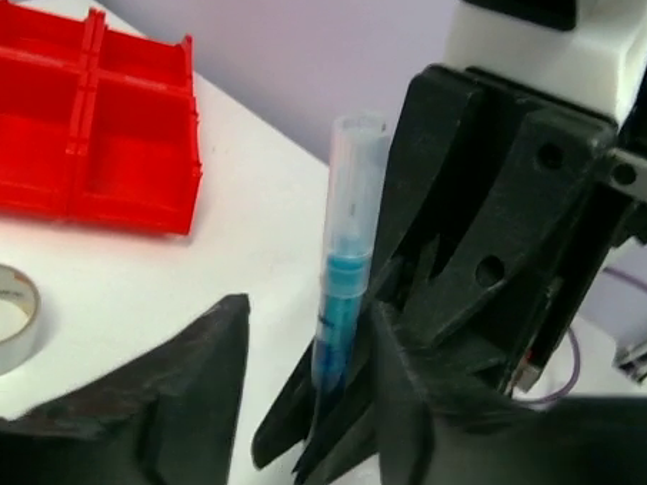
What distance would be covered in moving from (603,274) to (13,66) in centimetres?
77.2

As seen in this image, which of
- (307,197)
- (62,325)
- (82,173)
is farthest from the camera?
(307,197)

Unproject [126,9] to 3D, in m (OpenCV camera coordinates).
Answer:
(-0.317, -0.376, 0.905)

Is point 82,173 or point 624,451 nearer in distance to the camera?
point 624,451

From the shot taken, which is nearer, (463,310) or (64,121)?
(463,310)

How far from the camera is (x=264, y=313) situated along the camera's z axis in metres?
0.597

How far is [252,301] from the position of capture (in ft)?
1.972

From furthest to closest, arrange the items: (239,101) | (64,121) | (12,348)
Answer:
(239,101)
(64,121)
(12,348)

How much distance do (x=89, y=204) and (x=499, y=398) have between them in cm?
53.8

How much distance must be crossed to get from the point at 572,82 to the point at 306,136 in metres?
0.721

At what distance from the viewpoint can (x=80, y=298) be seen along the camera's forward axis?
523 mm

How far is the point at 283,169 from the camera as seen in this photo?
0.775 m

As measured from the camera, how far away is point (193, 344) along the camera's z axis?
10.7 centimetres

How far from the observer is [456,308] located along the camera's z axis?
0.496ft

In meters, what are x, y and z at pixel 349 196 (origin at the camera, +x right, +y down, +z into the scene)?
(0.005, -0.009, 0.112)

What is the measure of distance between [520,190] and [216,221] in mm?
542

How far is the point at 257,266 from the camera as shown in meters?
0.638

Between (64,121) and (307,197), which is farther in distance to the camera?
(307,197)

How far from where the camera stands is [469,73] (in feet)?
0.553

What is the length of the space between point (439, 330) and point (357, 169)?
0.062 metres

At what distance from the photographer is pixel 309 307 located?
24.70 inches

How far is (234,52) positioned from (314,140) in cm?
17.8

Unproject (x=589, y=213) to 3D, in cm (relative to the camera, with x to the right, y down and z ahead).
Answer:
(8.0, -0.9, 16.8)
